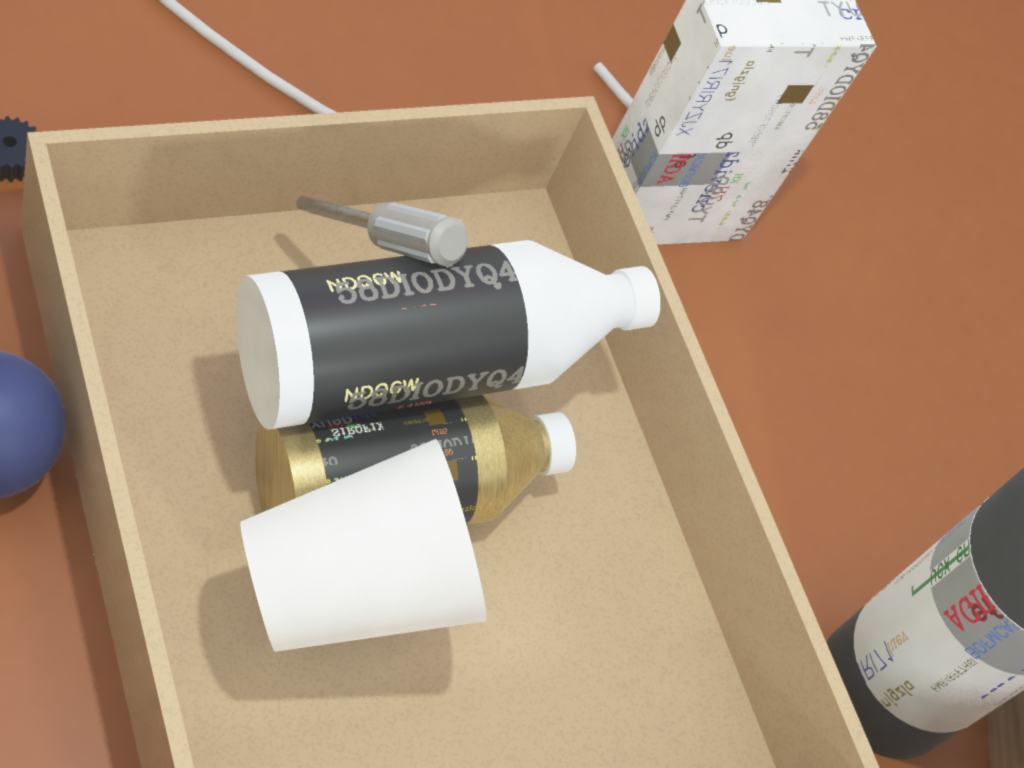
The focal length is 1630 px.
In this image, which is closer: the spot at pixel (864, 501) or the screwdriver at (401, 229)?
Going with the screwdriver at (401, 229).
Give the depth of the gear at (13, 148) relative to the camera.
The depth is 0.835 metres.
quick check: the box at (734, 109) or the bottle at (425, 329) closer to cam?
That's the bottle.
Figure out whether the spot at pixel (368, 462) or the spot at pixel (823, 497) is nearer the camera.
That's the spot at pixel (368, 462).
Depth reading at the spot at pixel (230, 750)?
About 0.716 metres from the camera.
